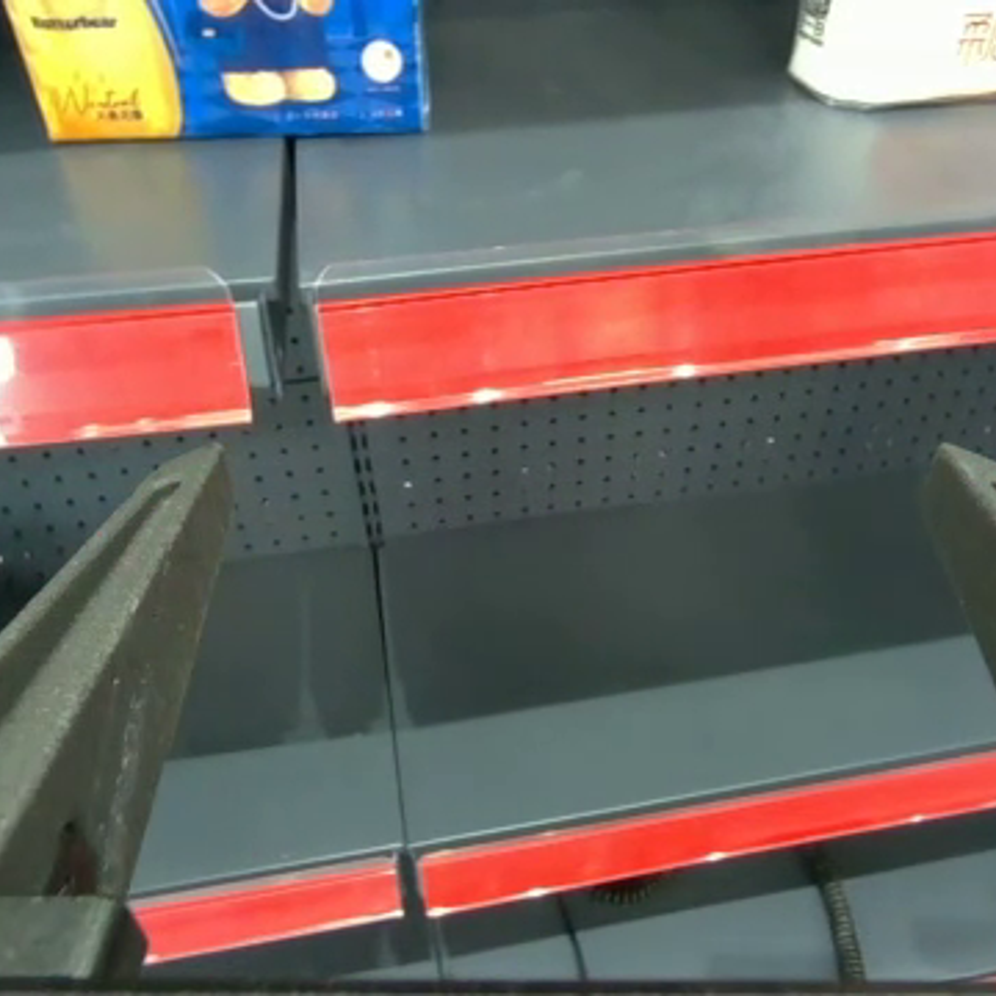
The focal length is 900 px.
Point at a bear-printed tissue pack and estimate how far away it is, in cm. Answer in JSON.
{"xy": [150, 67], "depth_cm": 36.3}
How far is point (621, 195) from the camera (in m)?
0.345
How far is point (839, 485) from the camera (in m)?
0.841
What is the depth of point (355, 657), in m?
0.696
